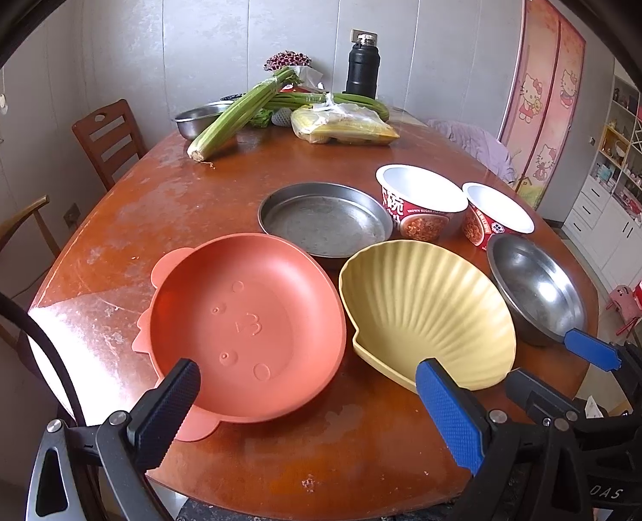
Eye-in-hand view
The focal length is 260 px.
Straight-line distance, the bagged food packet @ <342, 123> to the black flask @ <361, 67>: 40.9 cm.
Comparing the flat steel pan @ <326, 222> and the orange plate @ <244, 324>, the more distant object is the flat steel pan.
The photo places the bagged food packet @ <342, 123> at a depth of 46.9 cm.
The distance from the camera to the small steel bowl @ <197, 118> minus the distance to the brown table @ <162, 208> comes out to 15.5 cm.
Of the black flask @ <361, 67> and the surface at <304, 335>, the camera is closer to the surface at <304, 335>.
